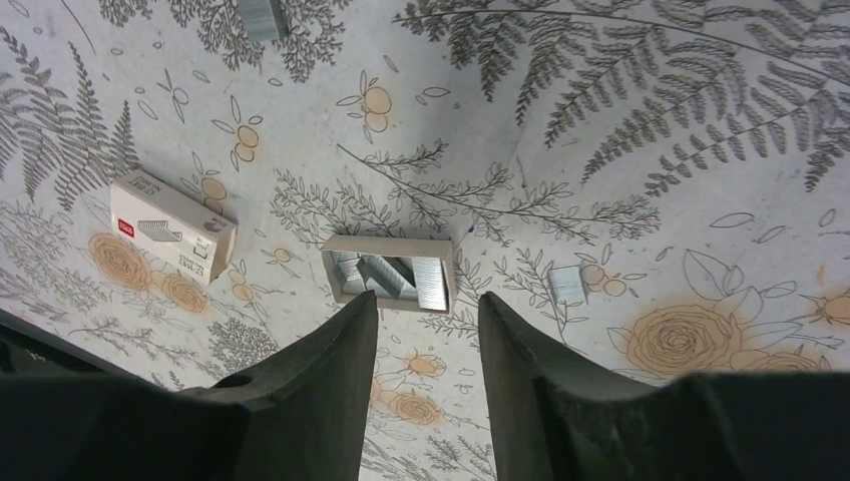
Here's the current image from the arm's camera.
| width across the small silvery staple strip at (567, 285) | 0.013 metres |
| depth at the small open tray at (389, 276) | 0.186 metres |
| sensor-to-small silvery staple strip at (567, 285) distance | 0.176 metres |
